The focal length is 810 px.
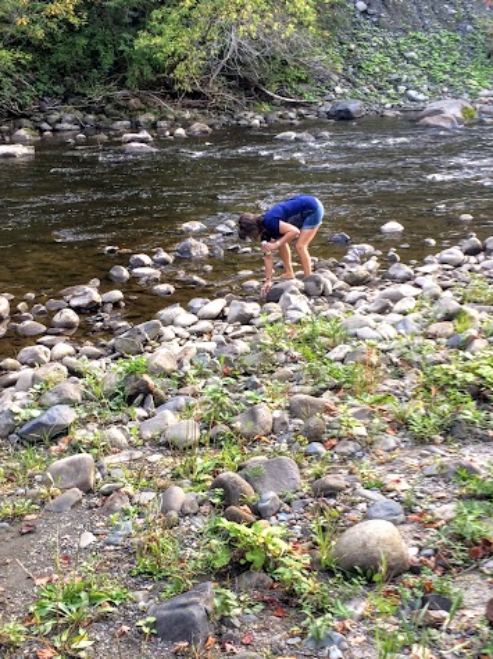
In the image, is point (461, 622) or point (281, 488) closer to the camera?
point (461, 622)

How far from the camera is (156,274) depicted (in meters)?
9.23

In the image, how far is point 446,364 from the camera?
5306 millimetres

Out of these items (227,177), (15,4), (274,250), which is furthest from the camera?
(15,4)

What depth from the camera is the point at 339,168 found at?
46.0ft

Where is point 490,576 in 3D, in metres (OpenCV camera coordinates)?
(1.03, 1.04, 3.44)

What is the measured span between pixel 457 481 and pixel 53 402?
9.56ft

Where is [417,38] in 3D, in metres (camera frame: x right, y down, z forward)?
(4.79, -8.16, 23.29)

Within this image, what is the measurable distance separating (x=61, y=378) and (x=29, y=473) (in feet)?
5.23

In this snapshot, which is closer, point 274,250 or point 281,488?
point 281,488

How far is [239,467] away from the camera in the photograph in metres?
4.44

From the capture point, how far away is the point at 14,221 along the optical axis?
1123 cm

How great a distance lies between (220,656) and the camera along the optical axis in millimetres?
3167

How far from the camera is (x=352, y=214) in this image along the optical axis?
1138 centimetres

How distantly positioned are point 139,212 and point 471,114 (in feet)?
32.2

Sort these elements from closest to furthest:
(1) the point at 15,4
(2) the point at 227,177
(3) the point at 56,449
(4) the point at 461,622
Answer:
(4) the point at 461,622, (3) the point at 56,449, (2) the point at 227,177, (1) the point at 15,4

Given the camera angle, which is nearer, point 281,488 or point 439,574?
point 439,574

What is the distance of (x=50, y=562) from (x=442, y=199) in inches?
374

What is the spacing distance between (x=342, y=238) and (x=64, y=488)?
6.50m

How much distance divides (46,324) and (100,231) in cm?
311

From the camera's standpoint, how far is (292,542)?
12.3ft

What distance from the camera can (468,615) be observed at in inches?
126

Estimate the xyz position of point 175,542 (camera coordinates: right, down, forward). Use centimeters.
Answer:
(-34, 102, 385)
